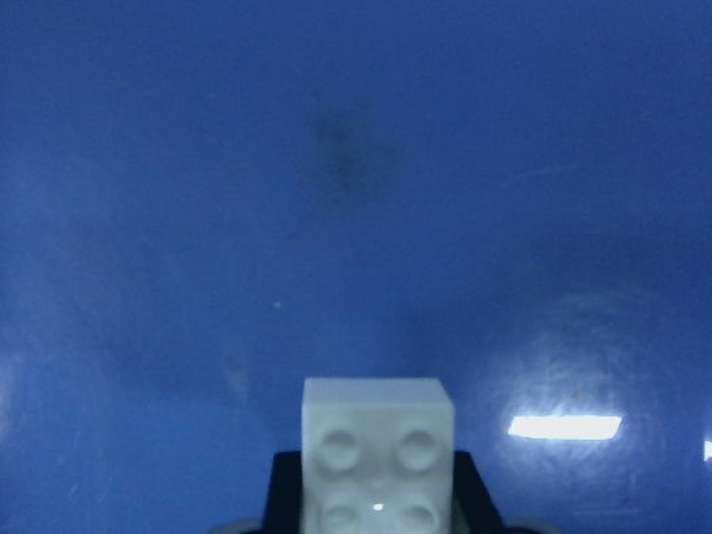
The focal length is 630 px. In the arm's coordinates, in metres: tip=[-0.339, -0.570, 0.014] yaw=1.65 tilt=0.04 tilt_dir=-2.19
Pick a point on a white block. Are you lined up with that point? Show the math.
White block: pixel (375, 433)
Going straight down, the gripper lands at: (377, 485)
Offset right in the picture: about -0.001 m
Offset up in the picture: about 0.023 m
Picture right, in the arm's axes = (cos(yaw), sin(yaw)) = (cos(1.65), sin(1.65)) = (-0.079, 0.997)
Picture up, in the arm's axes = (-sin(yaw), cos(yaw)) = (-0.997, -0.079)
Move = offset right * picture right + offset up * picture up = -0.001 * (-0.079, 0.997) + 0.023 * (-0.997, -0.079) = (-0.023, -0.003) m
New position = tip + move = (-0.339, -0.570) + (-0.023, -0.003) = (-0.362, -0.573) m
Length of the move = sqrt((-0.023)^2 + (-0.003)^2) = 0.023 m
Lined up (within 0.02 m)? 0.023 >= 0.02, so no
